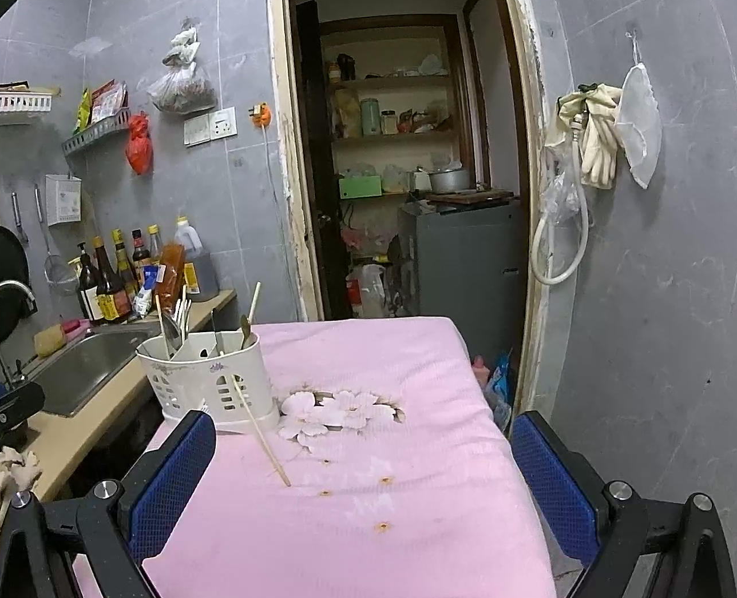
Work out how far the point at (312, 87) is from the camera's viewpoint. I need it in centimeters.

The depth is 155.4 centimeters.

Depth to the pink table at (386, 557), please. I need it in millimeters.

The camera is 254 millimeters from the pink table at (386, 557).

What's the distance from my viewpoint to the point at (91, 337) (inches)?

The depth is 31.4 inches.

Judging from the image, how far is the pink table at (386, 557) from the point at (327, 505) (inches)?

Around 3.5 inches, point to point.

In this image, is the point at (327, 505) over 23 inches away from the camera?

no

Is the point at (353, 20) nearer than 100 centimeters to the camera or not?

no

